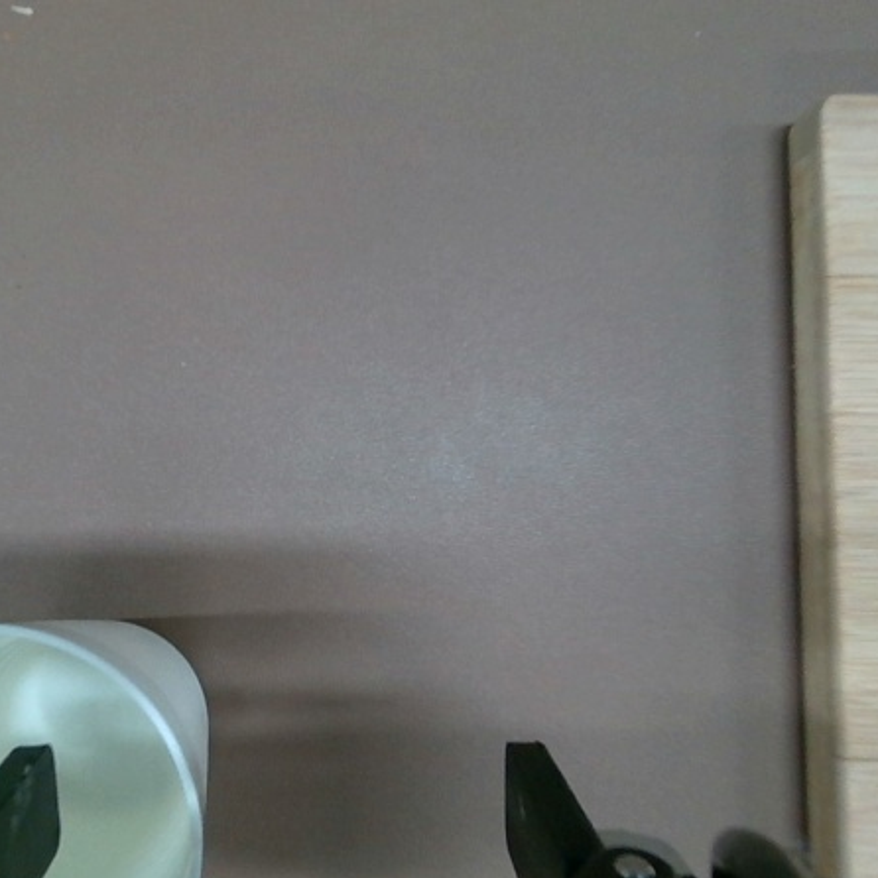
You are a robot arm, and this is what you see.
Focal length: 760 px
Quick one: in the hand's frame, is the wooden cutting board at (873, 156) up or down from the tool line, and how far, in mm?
142 millimetres up

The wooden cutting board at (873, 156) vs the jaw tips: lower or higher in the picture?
higher

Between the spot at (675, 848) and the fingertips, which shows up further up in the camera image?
the fingertips

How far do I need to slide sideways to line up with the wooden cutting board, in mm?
162 millimetres to the right

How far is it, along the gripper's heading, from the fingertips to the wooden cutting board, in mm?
60 millimetres

